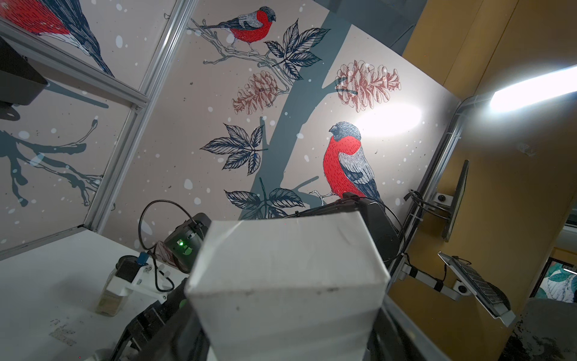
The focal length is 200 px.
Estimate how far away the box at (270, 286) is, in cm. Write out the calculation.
Physical span ≈ 7.1 cm
Edge pixels: (187, 286), (386, 286)
Span in the image = 386 - 187 = 199 px
Depth = focal length * physical span / span in the image = 200 * 7.1 / 199 = 7.1 cm
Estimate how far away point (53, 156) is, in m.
0.484
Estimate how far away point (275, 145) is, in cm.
71.0
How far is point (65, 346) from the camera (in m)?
0.345
